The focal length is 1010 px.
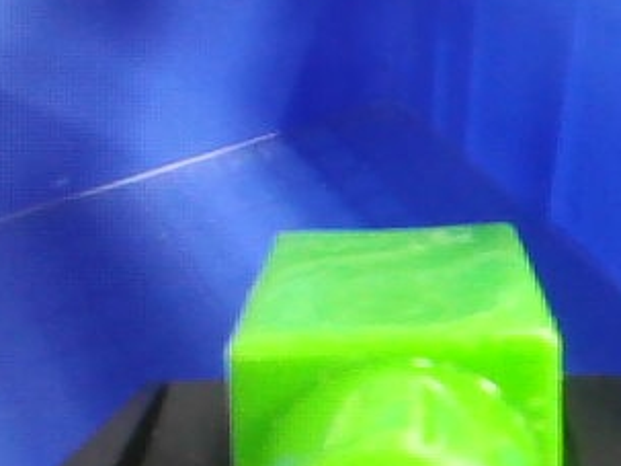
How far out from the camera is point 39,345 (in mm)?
404

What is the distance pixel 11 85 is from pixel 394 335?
0.369 m

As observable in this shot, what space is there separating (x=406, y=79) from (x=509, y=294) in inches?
16.53

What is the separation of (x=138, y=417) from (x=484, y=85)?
370mm

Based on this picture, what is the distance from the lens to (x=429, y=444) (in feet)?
0.279

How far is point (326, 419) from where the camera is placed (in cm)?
9.0

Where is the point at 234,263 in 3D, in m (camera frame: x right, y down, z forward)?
(-0.032, 0.013, 0.431)

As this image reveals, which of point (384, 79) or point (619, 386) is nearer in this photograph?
point (619, 386)

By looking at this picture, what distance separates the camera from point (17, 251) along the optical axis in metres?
0.448

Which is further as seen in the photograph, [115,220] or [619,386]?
[115,220]

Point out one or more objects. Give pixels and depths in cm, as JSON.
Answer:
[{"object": "glossy green block", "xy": [392, 327], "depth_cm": 9.6}]

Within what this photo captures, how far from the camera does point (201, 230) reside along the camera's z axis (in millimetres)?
450

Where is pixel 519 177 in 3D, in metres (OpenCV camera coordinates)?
(0.095, -0.025, 0.453)

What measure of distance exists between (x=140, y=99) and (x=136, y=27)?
35mm

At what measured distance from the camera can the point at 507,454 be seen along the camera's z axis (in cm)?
8.8

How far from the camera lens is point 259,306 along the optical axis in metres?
0.104

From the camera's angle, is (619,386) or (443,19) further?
(443,19)

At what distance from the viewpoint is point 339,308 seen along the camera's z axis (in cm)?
10.1
